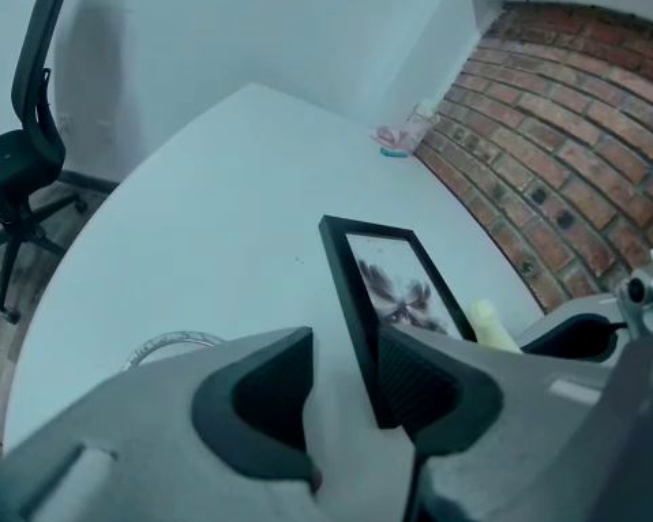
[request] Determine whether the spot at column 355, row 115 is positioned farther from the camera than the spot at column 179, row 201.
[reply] yes
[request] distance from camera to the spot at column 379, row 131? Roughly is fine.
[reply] Maybe 21 inches.
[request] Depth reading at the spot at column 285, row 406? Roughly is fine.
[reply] Estimated at 3 inches.
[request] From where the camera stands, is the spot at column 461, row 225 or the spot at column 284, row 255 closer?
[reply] The spot at column 284, row 255 sits closer.
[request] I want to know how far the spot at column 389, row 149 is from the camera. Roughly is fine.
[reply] I'd estimate 21 inches.
